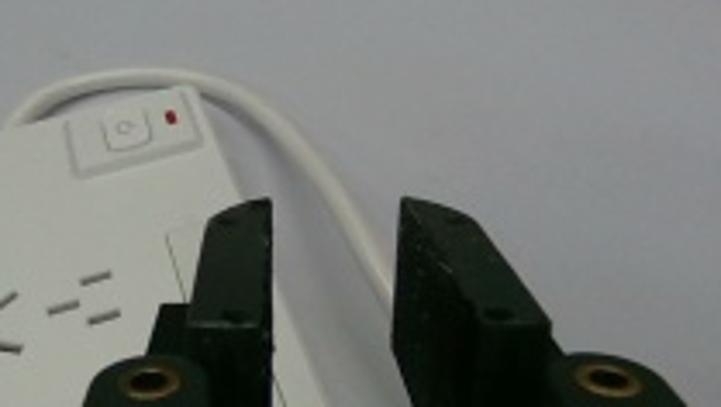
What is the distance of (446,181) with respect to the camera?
240 millimetres

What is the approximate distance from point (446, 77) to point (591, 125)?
52 millimetres

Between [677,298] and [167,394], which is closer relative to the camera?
[167,394]

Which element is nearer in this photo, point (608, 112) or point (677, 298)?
point (677, 298)

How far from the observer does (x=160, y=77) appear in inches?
10.56

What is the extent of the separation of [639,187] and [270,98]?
4.90 inches

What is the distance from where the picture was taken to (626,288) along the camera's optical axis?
0.694ft

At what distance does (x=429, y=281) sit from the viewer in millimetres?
93

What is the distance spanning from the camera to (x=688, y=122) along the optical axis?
25.9 cm

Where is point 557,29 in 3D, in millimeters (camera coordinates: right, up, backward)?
(74, 67, -298)

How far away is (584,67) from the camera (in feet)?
0.92

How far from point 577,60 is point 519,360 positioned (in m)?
0.23

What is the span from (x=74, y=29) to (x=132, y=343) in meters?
0.18

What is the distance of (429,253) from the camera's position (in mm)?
94

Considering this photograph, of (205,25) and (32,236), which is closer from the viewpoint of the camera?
(32,236)

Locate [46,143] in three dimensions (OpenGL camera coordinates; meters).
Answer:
(-0.094, 0.018, -0.215)

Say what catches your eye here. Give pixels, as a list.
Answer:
- cord (315, 167)

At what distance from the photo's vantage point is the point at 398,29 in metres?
0.30
